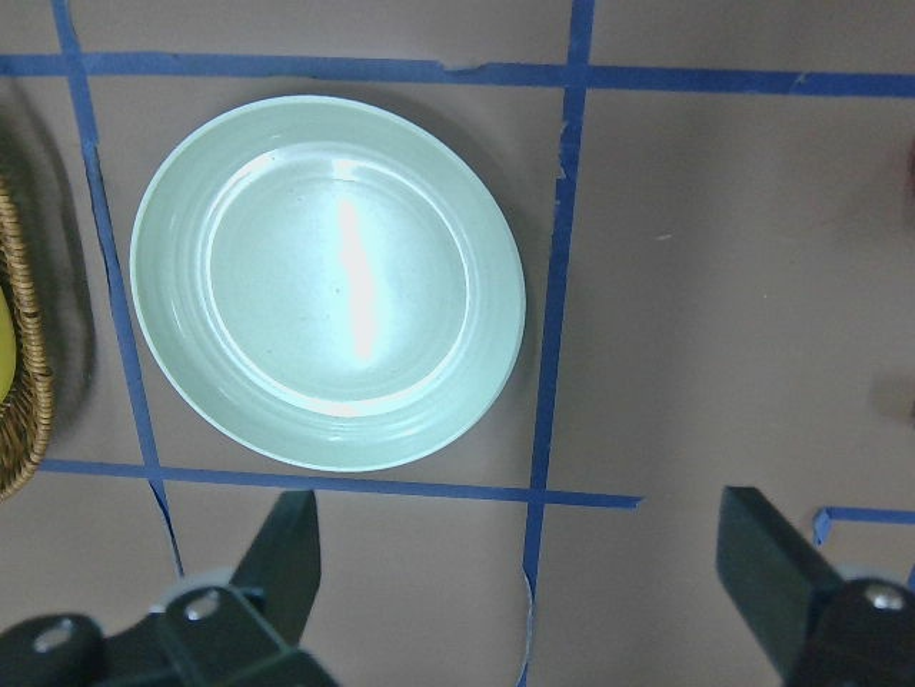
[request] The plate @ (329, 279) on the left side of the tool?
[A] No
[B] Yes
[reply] B
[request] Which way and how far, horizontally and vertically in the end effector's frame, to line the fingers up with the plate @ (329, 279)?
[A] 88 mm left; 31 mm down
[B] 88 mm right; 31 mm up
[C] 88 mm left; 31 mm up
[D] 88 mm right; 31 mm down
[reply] C
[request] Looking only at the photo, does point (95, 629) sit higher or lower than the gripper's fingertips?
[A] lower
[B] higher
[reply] A
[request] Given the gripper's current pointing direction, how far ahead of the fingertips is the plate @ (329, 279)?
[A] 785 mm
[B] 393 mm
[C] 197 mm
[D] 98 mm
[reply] C
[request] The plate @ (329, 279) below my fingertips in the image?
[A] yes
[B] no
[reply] B
